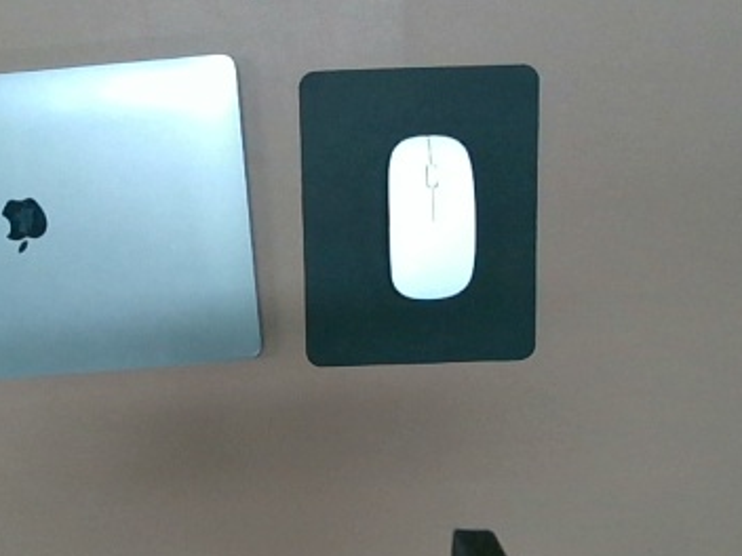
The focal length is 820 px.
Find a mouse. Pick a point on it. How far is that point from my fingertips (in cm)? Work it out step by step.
Where the fingertips would meet: at (212, 549), depth ≈ 16.4 cm
Mouse: at (433, 211), depth ≈ 56.6 cm
Forward = object depth - fingertip depth = 56.6 - 16.4 = 40.2 cm
Right of the fingertips ≈ 12.8 cm
Down from the fingertips ≈ -8.3 cm
Total distance = sqrt(forward^2 + right^2 + down^2) = sqrt(40.2^2 + 12.8^2 + (-8.3)^2) = 43.0 cm
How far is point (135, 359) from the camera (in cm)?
57.5
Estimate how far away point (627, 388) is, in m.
0.585
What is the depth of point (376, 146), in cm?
56.1
